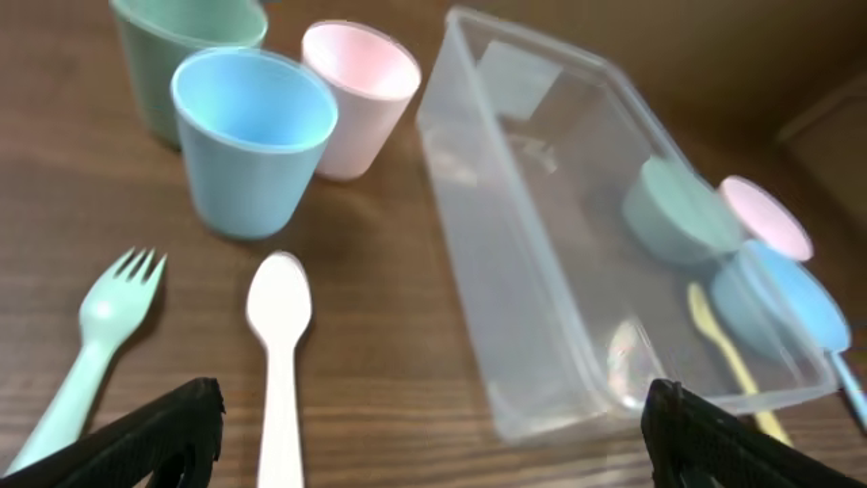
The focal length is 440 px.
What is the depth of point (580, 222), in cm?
41.5
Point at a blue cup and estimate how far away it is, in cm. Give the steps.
Position in the image: (254, 102)
Edge pixels: (245, 49), (277, 229)
Size in the image = √((277 − 245)² + (229 − 49)²) = 183 px
True size ≈ 9.9 cm
Depth = focal length × true size / size in the image = 440 × 9.9 / 183 = 23.8 cm
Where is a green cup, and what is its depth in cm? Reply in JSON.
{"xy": [160, 42], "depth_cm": 21.5}
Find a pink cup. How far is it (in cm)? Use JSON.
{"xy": [366, 65], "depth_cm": 31.0}
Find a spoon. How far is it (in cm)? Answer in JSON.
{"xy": [278, 298], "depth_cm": 23.9}
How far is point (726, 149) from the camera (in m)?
0.724
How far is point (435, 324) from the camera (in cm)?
27.9
